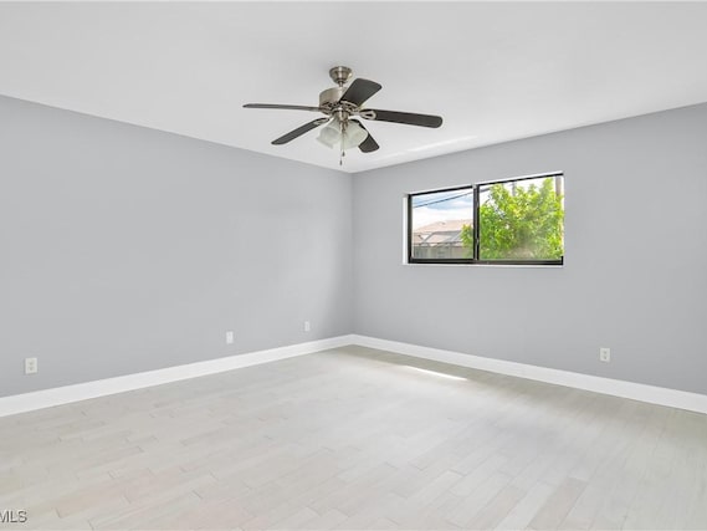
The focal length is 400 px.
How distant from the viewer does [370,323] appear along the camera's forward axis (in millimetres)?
5553

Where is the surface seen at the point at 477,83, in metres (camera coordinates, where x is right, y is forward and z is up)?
(0.86, 2.85, 1.26)

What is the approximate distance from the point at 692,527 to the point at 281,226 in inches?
164

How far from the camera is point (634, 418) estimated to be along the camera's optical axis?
3081mm

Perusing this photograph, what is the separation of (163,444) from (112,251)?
183cm

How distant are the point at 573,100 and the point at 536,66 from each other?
29.4 inches

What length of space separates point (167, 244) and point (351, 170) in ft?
8.95

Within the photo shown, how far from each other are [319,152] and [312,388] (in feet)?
8.49

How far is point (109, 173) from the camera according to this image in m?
3.47

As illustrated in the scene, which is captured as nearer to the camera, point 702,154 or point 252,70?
point 252,70

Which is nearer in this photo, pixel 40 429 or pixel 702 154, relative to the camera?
pixel 40 429

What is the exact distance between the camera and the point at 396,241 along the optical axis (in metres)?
5.28

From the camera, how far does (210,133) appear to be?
3905 millimetres

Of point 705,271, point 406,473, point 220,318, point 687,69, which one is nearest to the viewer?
point 406,473

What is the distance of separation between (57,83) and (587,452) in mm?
4246

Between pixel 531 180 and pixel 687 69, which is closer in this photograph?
pixel 687 69

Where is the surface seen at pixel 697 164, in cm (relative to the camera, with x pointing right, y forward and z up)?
(267, 326, 78)

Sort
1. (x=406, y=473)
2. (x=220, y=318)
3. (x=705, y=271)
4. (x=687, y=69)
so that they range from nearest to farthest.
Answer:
(x=406, y=473)
(x=687, y=69)
(x=705, y=271)
(x=220, y=318)

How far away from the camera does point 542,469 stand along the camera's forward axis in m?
2.31

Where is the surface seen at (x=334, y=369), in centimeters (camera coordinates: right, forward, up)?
(-20, 431, -111)

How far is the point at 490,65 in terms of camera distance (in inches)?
102

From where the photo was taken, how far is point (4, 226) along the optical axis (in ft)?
9.64

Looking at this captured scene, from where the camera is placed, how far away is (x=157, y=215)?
377cm
